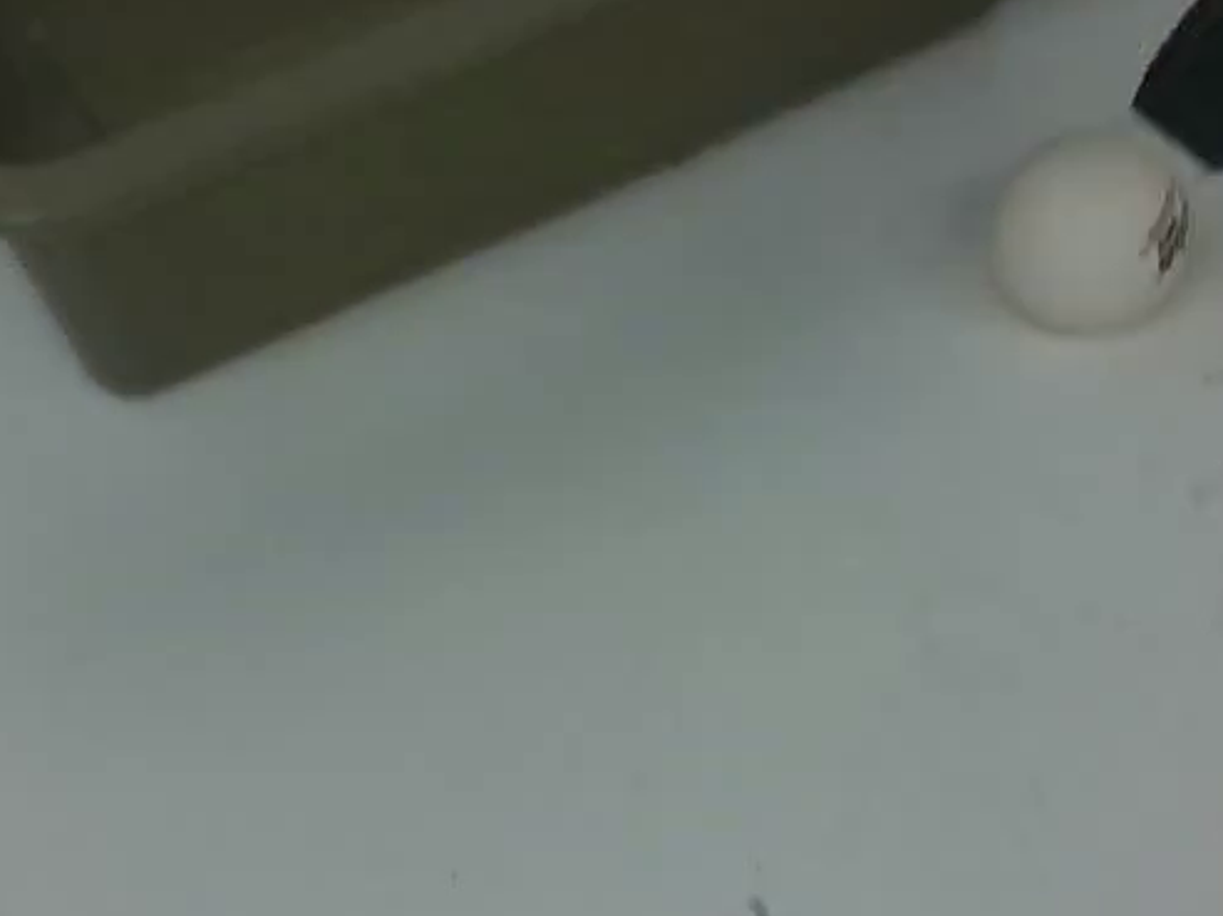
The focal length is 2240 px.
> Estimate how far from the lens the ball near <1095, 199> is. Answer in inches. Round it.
18 in.
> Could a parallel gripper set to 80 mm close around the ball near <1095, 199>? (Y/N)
Y.
